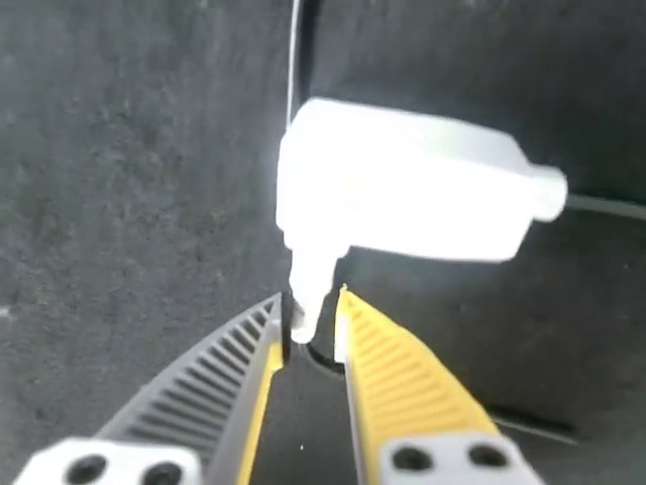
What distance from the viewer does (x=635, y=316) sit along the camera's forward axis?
0.137 m

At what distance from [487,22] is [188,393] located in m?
0.095

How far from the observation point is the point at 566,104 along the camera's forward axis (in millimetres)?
102

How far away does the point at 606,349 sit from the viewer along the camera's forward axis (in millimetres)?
146

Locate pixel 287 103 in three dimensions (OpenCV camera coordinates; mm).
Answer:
(-6, -31, 106)

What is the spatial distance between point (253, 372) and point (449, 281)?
0.065 meters

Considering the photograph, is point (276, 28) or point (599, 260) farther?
point (599, 260)

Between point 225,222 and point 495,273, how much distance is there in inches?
3.06

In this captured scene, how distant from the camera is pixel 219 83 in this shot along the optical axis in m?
0.105

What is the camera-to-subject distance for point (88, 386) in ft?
0.592

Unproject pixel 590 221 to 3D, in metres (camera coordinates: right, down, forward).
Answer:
(0.072, -0.004, 0.119)

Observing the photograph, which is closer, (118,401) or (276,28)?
(276,28)

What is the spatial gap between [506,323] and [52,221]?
0.455 ft

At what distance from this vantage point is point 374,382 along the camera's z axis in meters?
0.096

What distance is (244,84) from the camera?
104 millimetres

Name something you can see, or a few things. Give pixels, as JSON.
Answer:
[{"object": "white angled plug", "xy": [404, 197]}]

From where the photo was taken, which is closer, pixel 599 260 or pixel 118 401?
pixel 599 260

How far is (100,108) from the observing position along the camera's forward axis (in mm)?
111
